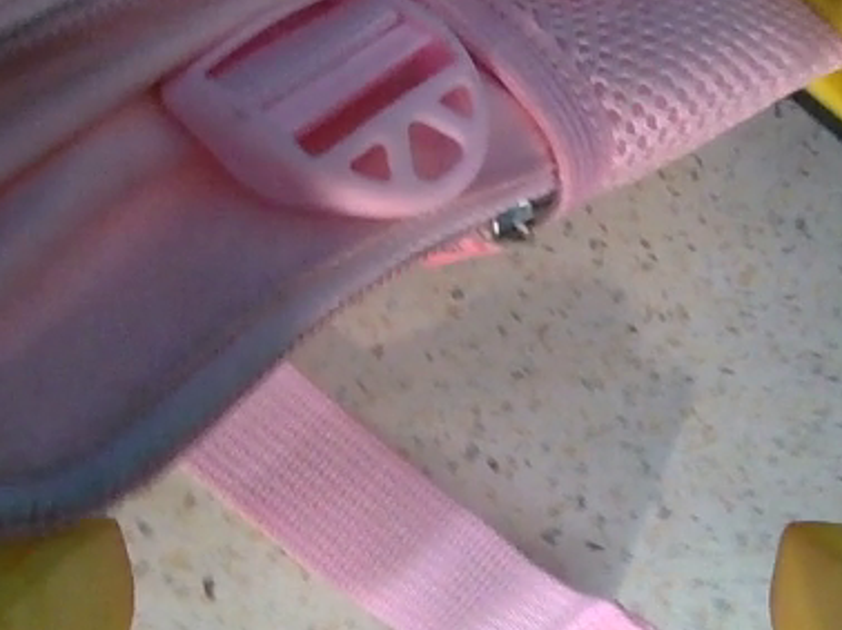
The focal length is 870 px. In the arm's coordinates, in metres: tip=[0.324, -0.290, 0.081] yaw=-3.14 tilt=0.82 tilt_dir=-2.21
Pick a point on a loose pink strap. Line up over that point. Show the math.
Loose pink strap: pixel (417, 542)
Where the gripper would land: (244, 498)
Gap right in the image: about 0.032 m
Gap up in the image: about -0.010 m
Image right, in the arm's axes = (cos(yaw), sin(yaw)) = (cos(-3.14), sin(-3.14)) = (-1.000, -0.002)
Image up, in the arm's axes = (-sin(yaw), cos(yaw)) = (0.002, -1.000)
Move = gap right * image right + gap up * image up = 0.032 * (-1.000, -0.002) + (-0.010) * (0.002, -1.000) = (-0.032, 0.010) m
New position = tip + move = (0.324, -0.290) + (-0.032, 0.010) = (0.292, -0.280) m
Length of the move = sqrt((-0.032)^2 + 0.010^2) = 0.034 m
Lined up before the move (within 0.02 m)? 0.034 >= 0.02, so no
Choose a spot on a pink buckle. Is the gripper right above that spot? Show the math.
Pink buckle: pixel (335, 119)
Where the gripper would land: (244, 498)
Gap right in the image: about -0.011 m, after correcting for the viewing angle (in raw pixels, the point is right of the landing spot)
Gap up in the image: about 0.050 m
Image right, in the arm's axes = (cos(yaw), sin(yaw)) = (cos(-3.14), sin(-3.14)) = (-1.000, -0.002)
Image up, in the arm's axes = (-sin(yaw), cos(yaw)) = (0.002, -1.000)
Move = gap right * image right + gap up * image up = -0.011 * (-1.000, -0.002) + 0.050 * (0.002, -1.000) = (0.011, -0.050) m
New position = tip + move = (0.324, -0.290) + (0.011, -0.050) = (0.335, -0.340) m
Length of the move = sqrt(0.011^2 + (-0.050)^2) = 0.051 m
Lined up (within 0.02 m)? 0.051 >= 0.02, so no
